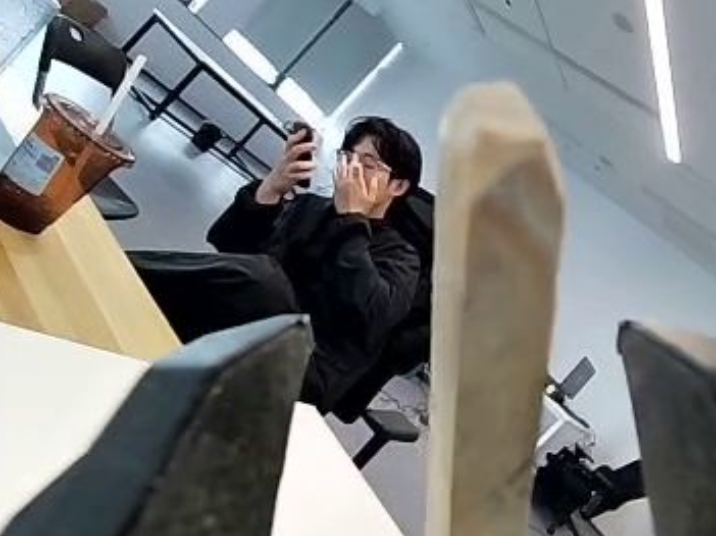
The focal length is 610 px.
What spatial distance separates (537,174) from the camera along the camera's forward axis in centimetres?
7.0

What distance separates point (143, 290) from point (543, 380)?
0.729 meters

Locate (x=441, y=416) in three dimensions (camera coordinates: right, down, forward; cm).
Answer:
(1.3, 2.3, 9.4)

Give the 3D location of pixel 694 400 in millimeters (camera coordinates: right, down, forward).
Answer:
(38, 15, 66)

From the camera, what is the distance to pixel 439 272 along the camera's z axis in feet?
0.279

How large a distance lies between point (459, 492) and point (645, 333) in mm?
37

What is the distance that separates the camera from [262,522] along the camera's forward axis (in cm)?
8.4

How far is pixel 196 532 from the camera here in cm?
6.8

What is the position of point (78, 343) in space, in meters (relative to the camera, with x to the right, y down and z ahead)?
(-0.224, 0.062, 0.543)

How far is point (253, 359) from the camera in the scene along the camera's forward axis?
0.267 ft

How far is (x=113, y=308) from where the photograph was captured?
26.69 inches

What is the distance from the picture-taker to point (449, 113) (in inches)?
3.11

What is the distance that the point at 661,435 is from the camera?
7.6 centimetres

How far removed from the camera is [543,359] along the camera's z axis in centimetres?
8.4

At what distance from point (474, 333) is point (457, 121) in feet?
0.091
